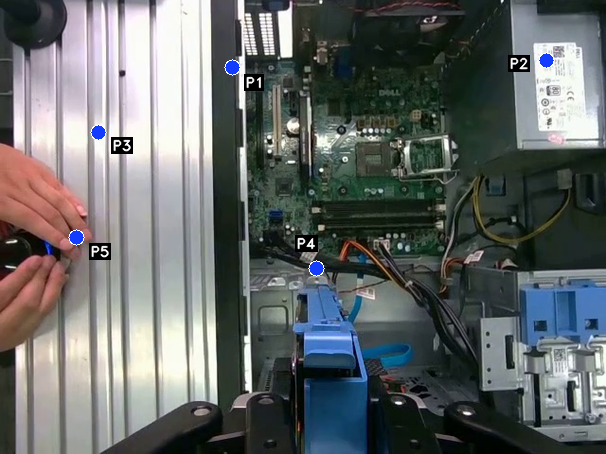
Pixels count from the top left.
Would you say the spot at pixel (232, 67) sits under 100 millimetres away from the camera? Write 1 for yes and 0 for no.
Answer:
0
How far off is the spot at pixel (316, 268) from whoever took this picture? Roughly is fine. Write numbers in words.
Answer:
Three hundred ninety-six millimetres.
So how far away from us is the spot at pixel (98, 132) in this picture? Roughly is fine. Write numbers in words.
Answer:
Four hundred seventy-five millimetres.
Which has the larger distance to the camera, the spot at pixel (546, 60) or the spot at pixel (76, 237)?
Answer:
The spot at pixel (76, 237).
